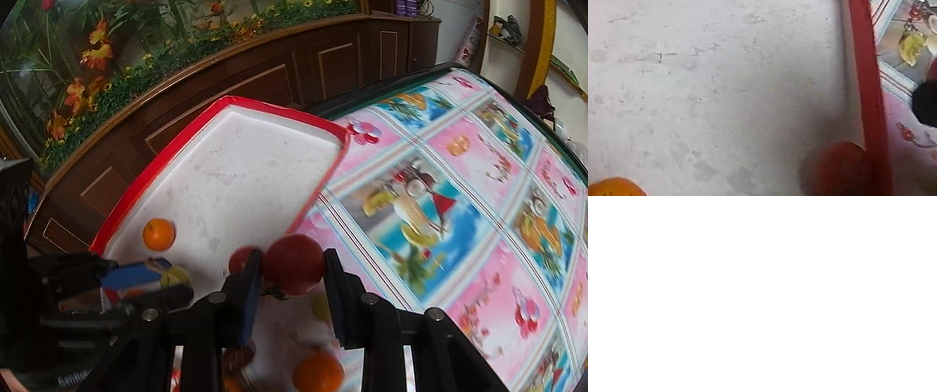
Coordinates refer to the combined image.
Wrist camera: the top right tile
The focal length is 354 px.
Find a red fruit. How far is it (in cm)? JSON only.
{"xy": [842, 168], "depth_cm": 15.8}
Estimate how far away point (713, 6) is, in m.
0.212
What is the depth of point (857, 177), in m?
0.158
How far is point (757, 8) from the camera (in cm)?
22.2
